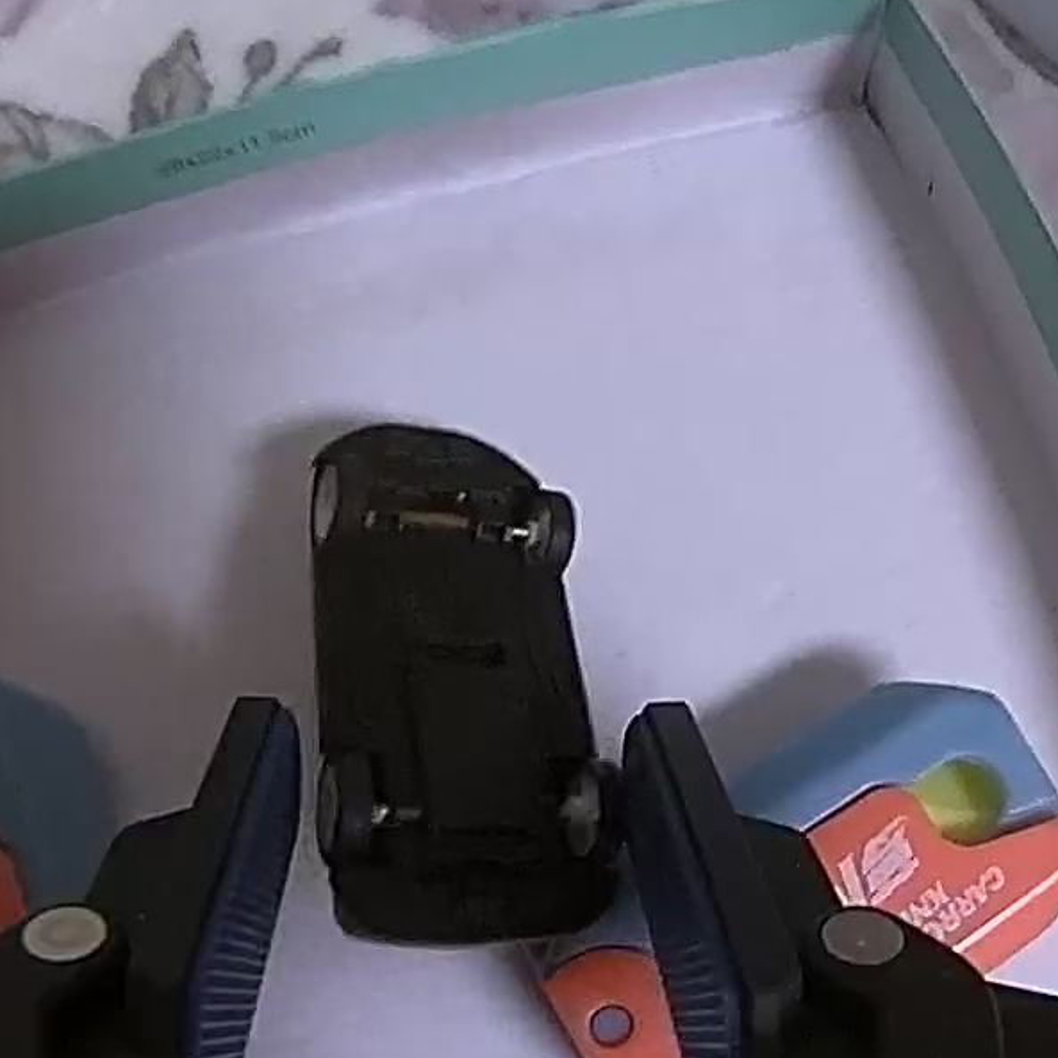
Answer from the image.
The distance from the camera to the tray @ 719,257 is 17.5cm.
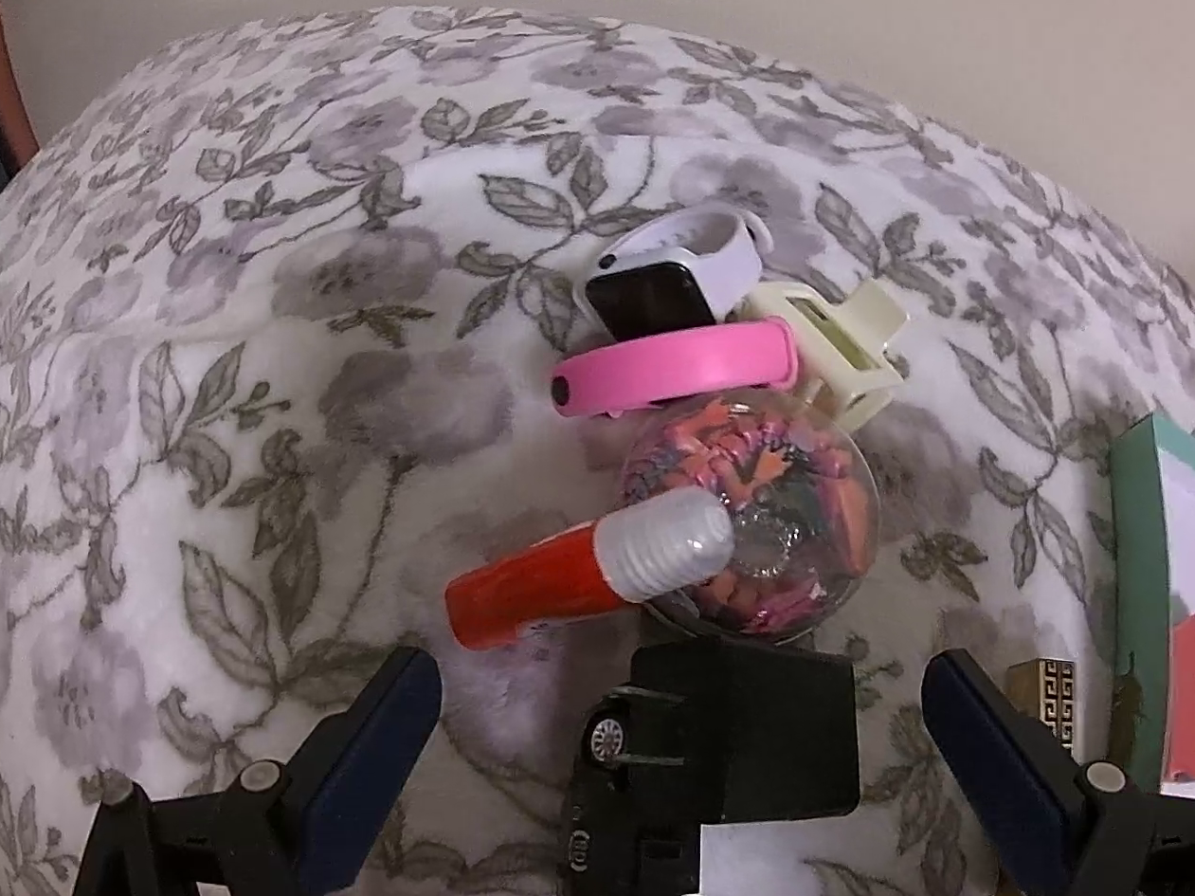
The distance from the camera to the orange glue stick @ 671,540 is 10.7cm.
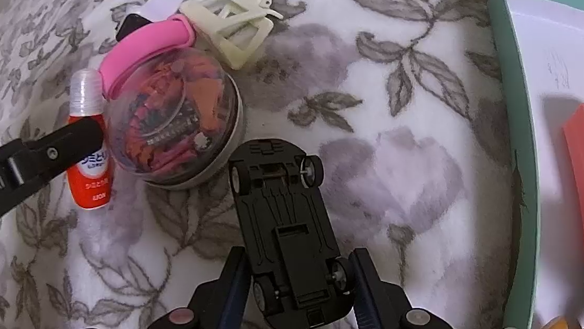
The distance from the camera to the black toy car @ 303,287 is 10.2cm.
